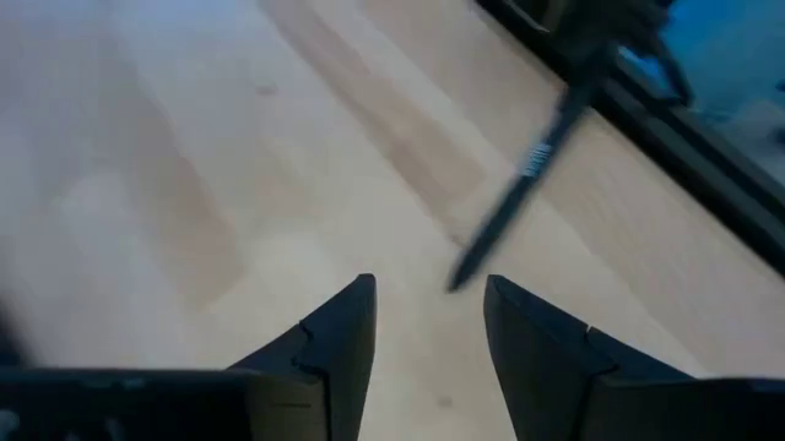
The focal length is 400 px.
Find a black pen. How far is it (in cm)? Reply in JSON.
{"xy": [584, 87], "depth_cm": 19.9}
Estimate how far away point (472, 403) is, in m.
0.182
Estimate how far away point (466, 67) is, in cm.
22.3
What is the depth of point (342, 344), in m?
0.066
